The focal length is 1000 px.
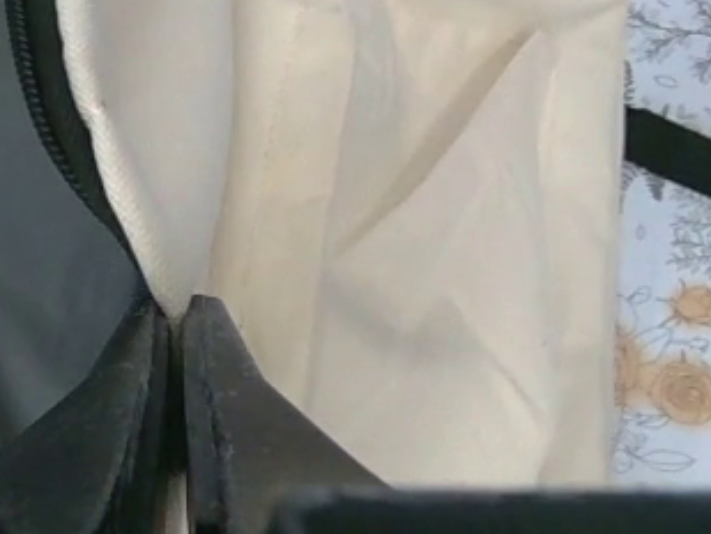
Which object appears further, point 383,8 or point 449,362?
point 383,8

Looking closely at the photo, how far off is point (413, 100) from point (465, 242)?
0.202 feet

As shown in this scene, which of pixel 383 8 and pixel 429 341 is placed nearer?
pixel 429 341

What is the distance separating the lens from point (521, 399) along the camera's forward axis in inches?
14.44

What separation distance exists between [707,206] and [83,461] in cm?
44.1

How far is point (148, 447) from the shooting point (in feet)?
0.29

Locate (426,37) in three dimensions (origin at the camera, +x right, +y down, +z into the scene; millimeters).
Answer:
(28, -94, 411)

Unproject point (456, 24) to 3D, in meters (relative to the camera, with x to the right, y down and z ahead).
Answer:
(0.040, -0.100, 0.416)

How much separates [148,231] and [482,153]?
0.889 feet

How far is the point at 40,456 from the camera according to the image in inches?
3.33

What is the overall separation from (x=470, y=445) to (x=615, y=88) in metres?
0.17

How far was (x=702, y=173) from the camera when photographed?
0.48 metres

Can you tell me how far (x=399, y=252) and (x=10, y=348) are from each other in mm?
154

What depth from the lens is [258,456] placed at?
87 mm

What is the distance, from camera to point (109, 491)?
0.251ft

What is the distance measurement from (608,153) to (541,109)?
0.103ft

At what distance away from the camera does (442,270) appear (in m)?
0.38

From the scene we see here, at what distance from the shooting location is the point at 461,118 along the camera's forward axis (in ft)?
1.32

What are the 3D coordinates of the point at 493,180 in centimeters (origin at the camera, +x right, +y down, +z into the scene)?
(5.1, -3.3, 39.3)

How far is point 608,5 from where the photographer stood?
0.43 m
